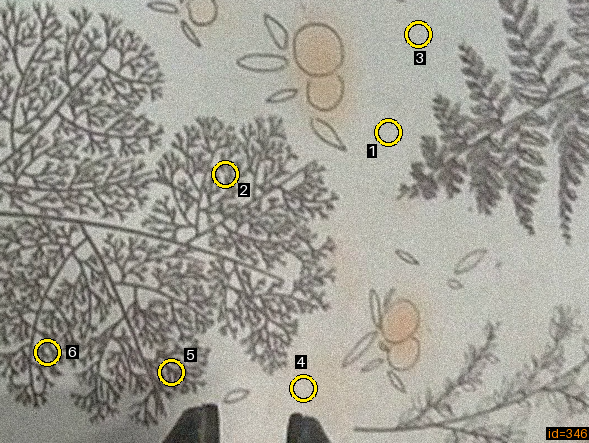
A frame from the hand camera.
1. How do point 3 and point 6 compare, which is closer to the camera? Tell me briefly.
That's point 6.
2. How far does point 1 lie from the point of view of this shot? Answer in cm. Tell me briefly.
It's about 17.8 centimeters away.
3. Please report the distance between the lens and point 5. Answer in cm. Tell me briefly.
Looks like 16.1 centimeters.
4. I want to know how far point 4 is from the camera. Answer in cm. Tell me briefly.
I'd say 17.7 centimeters.
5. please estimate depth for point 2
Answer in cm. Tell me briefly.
Looks like 16.1 centimeters.
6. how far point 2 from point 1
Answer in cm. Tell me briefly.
Somewhere around 3.7 centimeters.
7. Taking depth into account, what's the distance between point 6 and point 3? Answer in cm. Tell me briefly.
Straight line: 9.4 centimeters.
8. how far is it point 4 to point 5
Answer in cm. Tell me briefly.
Somewhere around 3.0 centimeters.
